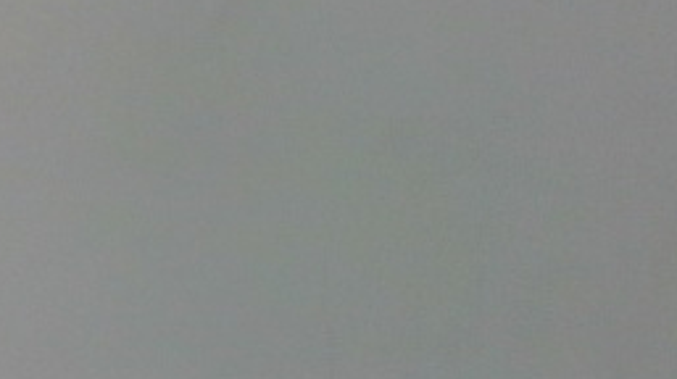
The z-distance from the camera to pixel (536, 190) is 12 inches.
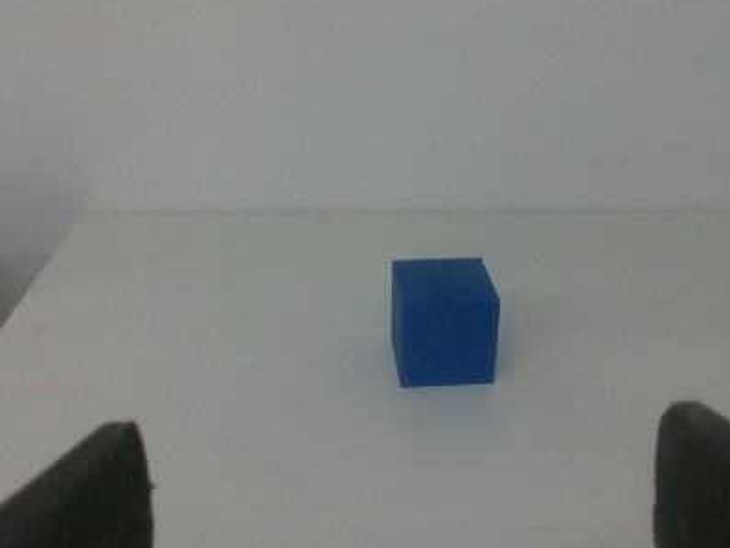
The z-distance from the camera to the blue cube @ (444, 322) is 16 inches.
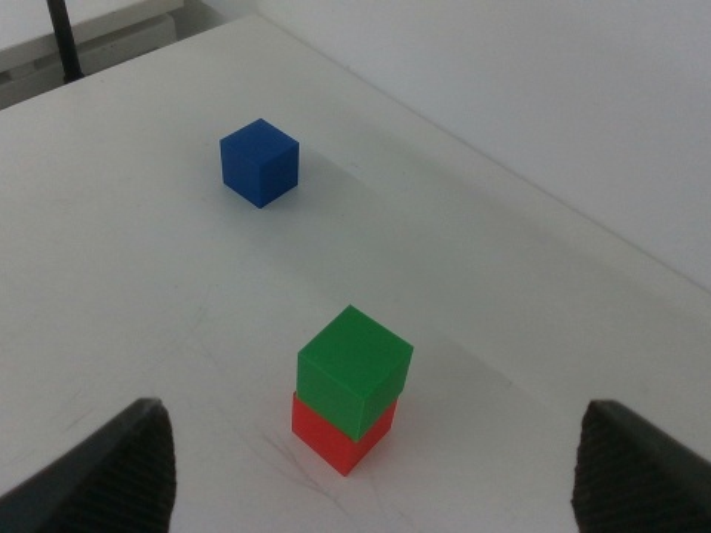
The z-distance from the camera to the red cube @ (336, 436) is 16 inches.
